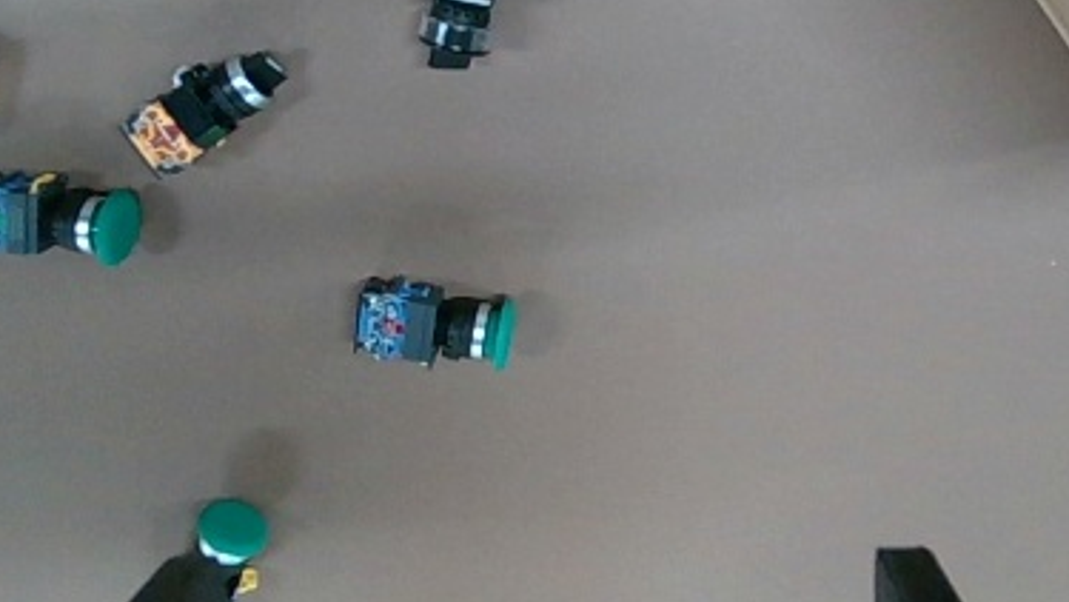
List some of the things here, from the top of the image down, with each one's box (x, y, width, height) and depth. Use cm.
- small robot toy: [120, 51, 168, 126], 52.6 cm
- small robot toy: [353, 277, 166, 94], 55.6 cm

